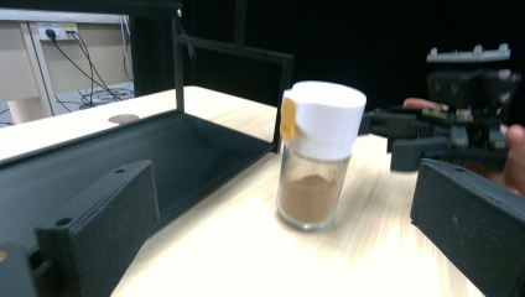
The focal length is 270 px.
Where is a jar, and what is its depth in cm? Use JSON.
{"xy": [315, 161], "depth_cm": 20.7}
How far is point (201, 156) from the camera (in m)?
0.336
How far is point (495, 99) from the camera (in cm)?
20.8
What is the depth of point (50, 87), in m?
1.388
